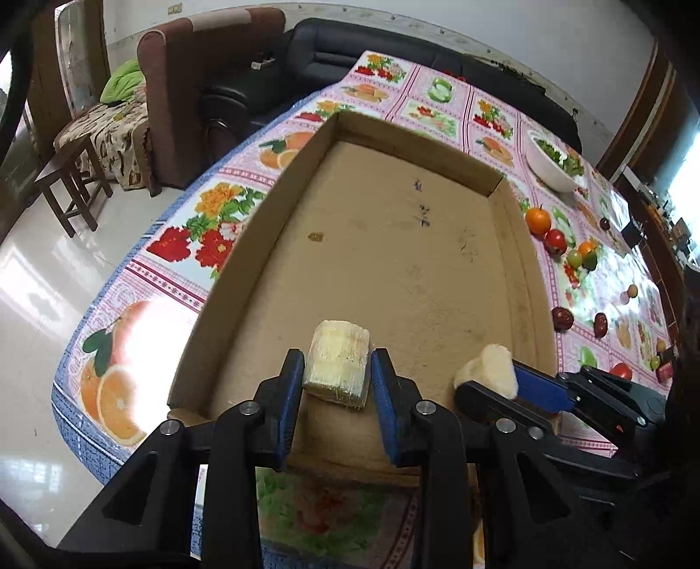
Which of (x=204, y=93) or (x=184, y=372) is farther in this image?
(x=204, y=93)

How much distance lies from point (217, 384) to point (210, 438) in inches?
2.59

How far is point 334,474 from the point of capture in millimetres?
101

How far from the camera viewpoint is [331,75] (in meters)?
1.108

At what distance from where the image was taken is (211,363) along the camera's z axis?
0.401ft

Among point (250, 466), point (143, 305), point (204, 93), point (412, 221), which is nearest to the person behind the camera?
point (250, 466)

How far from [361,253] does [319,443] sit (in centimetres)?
12.7

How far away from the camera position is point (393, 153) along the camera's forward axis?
267 millimetres

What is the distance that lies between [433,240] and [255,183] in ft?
0.516

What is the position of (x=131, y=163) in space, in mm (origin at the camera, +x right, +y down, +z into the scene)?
(-1142, -691, 1058)

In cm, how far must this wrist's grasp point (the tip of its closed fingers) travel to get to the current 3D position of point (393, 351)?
4.2

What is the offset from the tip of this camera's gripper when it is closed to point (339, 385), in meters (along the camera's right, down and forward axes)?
(0.001, 0.005, -0.026)

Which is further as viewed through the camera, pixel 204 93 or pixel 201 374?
pixel 204 93

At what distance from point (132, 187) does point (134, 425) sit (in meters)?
1.713

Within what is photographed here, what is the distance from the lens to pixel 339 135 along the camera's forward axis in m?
0.262

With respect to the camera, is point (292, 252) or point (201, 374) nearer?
point (201, 374)

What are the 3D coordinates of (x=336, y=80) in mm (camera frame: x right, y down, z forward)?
(0, -1083, 1115)

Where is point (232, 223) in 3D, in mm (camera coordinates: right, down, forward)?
(-77, -47, 186)

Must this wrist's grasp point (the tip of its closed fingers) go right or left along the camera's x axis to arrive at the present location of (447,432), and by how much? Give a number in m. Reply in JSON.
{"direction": "right", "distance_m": 0.031}

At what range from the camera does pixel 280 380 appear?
0.303 feet

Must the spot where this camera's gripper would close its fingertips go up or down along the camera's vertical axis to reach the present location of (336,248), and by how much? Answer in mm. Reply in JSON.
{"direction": "up", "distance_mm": 62}

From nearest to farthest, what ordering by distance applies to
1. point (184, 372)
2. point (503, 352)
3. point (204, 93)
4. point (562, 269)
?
point (184, 372) → point (503, 352) → point (562, 269) → point (204, 93)

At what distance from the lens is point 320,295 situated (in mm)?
167

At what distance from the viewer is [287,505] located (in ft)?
0.330

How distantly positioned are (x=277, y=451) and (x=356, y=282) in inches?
4.96

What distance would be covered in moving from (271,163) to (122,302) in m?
0.177

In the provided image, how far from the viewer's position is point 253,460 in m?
0.061
